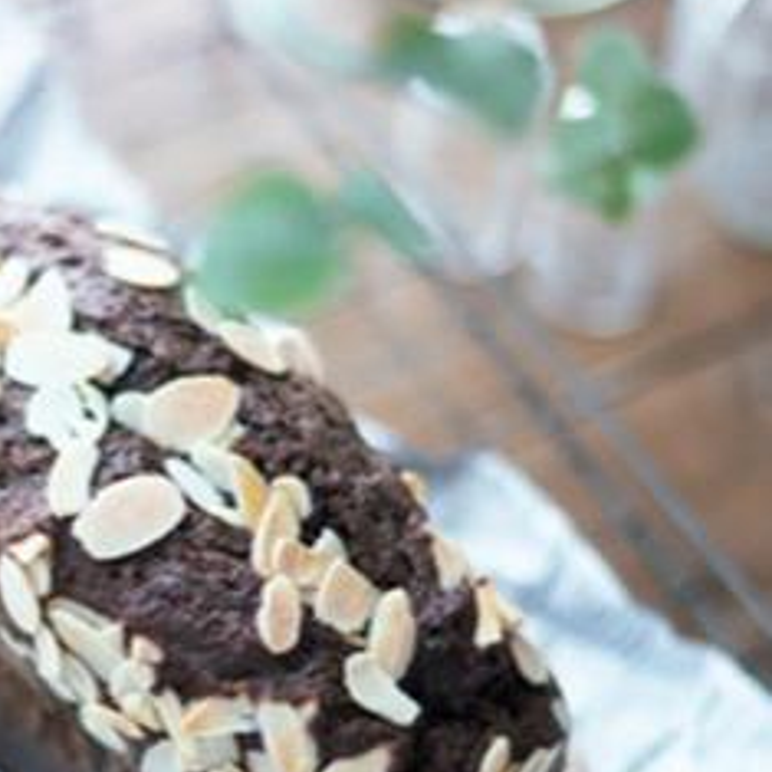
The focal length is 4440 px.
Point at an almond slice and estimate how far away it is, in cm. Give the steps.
Location: (64, 356)
Opposite edges: (8, 359), (126, 356)
Apparent size = √((126 − 8)² + (359 − 356)²) = 118 px
Physical size ≈ 2.0 cm
Distance = focal length × physical size ÷ apparent size = 4440 × 2.0 ÷ 118 = 75.3 cm
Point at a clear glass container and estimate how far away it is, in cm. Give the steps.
Location: (468, 159)
Opposite edges: (461, 277), (477, 8)
Apparent size = √((477 − 461)² + (277 − 8)²) = 269 px
Physical size ≈ 5.5 cm
Distance = focal length × physical size ÷ apparent size = 4440 × 5.5 ÷ 269 = 90.8 cm
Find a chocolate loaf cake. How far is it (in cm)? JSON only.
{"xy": [116, 563], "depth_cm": 73.7}
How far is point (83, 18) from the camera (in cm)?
92.9
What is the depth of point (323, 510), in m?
0.74
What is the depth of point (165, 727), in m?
0.74
